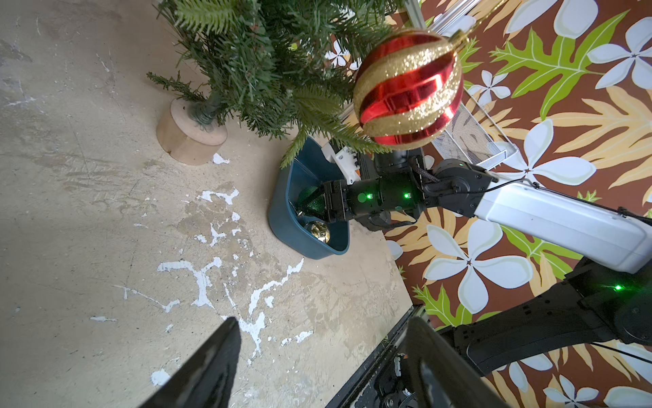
Query: What distance is the spot at <321, 210> from the camera at? Round it. Don't use digits.
Result: Seventeen inches.
Query: What distance is the spot at <581, 65> from the camera at? Round it. Don't use digits.
Result: Twenty-two inches.
Query: What distance is the spot at <155, 186> from the camera at? Round it. Don't use digits.
Result: Eleven inches.
Query: What distance is the spot at <594, 194> from the camera at? Round it. Don't use digits.
Result: Twenty-one inches.
Query: What distance is the spot at <412, 343> from the camera at? Round it. Don't use digits.
Result: Four inches.
Query: What distance is the spot at <573, 126> from the camera at? Round it. Don't use digits.
Result: Twenty-two inches.
Query: Please report the distance between the lens and the spot at <94, 250>. Round it. Don't use digits.
Result: Eight inches.
